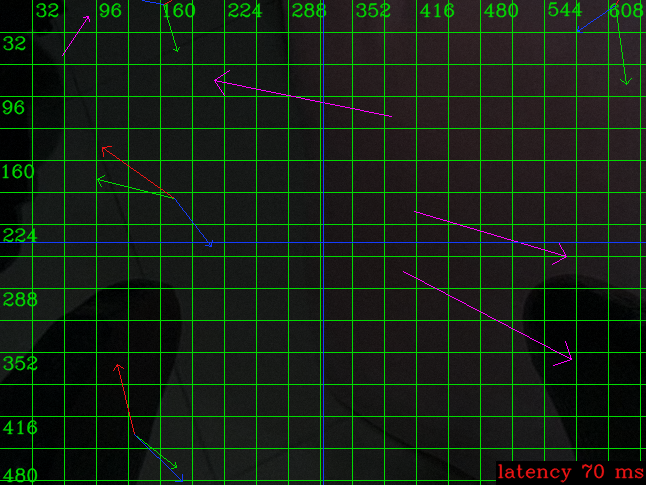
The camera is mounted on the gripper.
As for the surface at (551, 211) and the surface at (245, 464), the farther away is the surface at (245, 464).
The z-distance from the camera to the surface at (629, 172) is 20.8 cm.
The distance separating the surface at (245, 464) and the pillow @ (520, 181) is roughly 40.2 cm.
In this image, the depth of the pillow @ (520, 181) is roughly 22.7 cm.
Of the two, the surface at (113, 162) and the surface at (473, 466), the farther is the surface at (113, 162).
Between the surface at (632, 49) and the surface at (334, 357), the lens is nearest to the surface at (632, 49).
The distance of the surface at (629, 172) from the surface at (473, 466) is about 26.1 cm.
